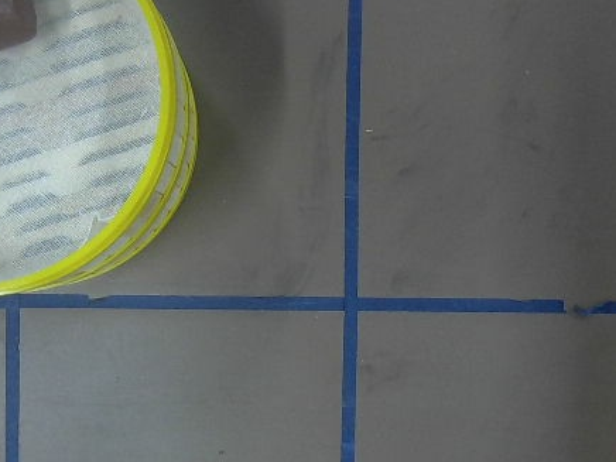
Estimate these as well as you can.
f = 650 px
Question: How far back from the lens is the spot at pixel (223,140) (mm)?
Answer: It's roughly 468 mm from the lens.

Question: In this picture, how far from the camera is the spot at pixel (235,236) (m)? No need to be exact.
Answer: It's 0.47 m away.

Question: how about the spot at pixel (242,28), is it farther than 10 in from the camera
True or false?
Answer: true

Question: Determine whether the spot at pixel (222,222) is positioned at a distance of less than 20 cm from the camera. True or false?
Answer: false

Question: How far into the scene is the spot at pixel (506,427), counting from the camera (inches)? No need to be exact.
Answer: That's 19 in.

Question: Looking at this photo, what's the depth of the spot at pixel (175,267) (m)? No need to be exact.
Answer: Around 0.46 m.

